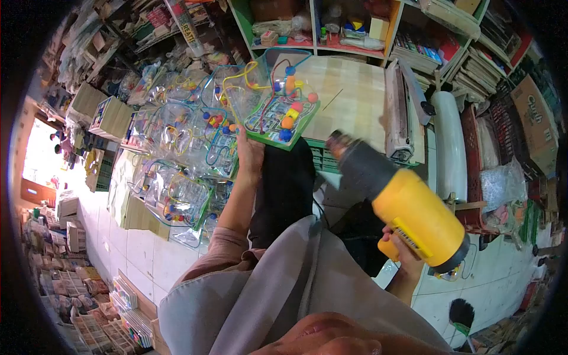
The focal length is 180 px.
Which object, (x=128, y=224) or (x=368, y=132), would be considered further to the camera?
(x=128, y=224)

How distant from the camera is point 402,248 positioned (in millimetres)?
209

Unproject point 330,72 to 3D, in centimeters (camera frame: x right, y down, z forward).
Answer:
(15.1, -42.0, 61.3)

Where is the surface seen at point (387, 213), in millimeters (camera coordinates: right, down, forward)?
(111, 39, 188)

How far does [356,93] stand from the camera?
0.571 meters

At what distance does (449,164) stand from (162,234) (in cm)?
153.8

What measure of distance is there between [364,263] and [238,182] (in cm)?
40.5

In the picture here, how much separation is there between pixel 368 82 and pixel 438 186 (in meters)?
0.478

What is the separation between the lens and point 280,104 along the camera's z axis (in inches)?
20.55

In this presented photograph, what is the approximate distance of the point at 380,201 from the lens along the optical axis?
19.3cm

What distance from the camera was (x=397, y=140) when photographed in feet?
1.495

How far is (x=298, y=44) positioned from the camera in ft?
2.001

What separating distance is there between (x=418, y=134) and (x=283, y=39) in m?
0.659

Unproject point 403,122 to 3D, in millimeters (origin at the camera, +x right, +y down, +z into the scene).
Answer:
(333, -170, 452)

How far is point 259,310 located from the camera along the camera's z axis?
0.466ft

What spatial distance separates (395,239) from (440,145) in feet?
1.960

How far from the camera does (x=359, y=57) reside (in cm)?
61.5

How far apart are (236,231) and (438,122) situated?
0.841m

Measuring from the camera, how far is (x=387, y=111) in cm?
53.6
